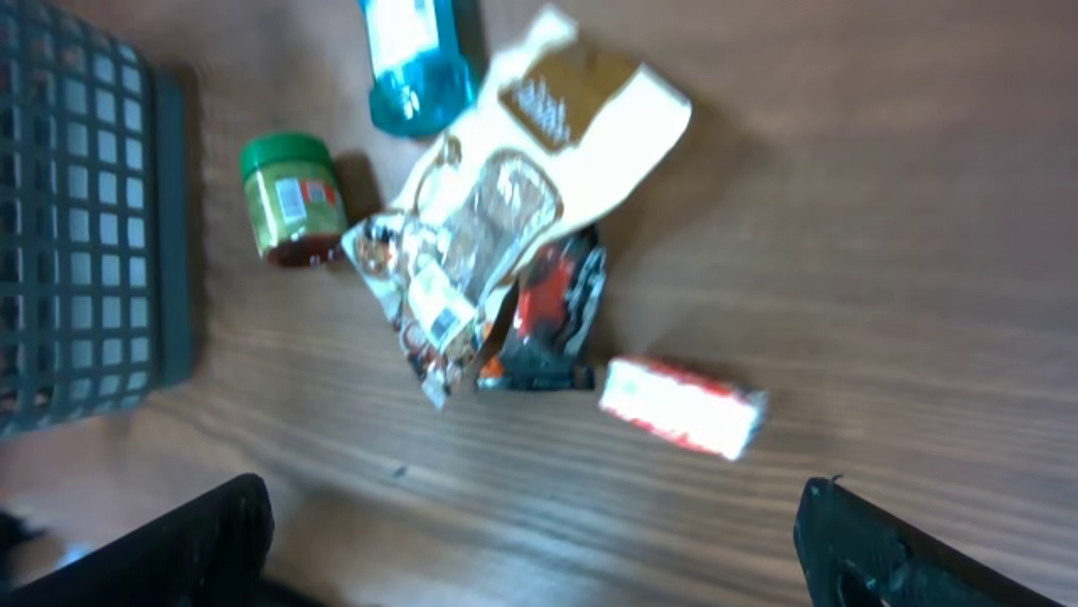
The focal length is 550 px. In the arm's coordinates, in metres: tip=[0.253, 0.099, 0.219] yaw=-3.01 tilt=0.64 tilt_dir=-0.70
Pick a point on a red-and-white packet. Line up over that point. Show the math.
Red-and-white packet: at (698, 412)
Going straight down, the gripper lands at: (705, 387)
Error right in the image ≈ -0.004 m
Error up in the image ≈ -0.012 m
Image right, in the arm's axes = (cos(yaw), sin(yaw)) = (cos(-3.01), sin(-3.01)) = (-0.991, -0.131)
Image up, in the arm's axes = (-sin(yaw), cos(yaw)) = (0.131, -0.991)
Move = error right * image right + error up * image up = -0.004 * (-0.991, -0.131) + (-0.012) * (0.131, -0.991) = (0.002, 0.012) m
Goal = tip + move = (0.253, 0.099) + (0.002, 0.012) = (0.255, 0.111) m
Length of the move = sqrt(0.002^2 + 0.012^2) = 0.012 m
Already lined up (within 0.02 m)? 0.012 < 0.02, so yes
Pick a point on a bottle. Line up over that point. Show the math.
Bottle: at (425, 75)
Going straight down, the gripper lands at: (705, 387)
Error right in the image ≈ -0.183 m
Error up in the image ≈ 0.191 m
Image right, in the arm's axes = (cos(yaw), sin(yaw)) = (cos(-3.01), sin(-3.01)) = (-0.991, -0.131)
Image up, in the arm's axes = (-sin(yaw), cos(yaw)) = (0.131, -0.991)
Move = error right * image right + error up * image up = -0.183 * (-0.991, -0.131) + 0.191 * (0.131, -0.991) = (0.206, -0.165) m
Goal = tip + move = (0.253, 0.099) + (0.206, -0.165) = (0.459, -0.066) m
Length of the move = sqrt(0.206^2 + (-0.165)^2) = 0.264 m
Already lined up (within 0.02 m)? 0.264 >= 0.02, so no
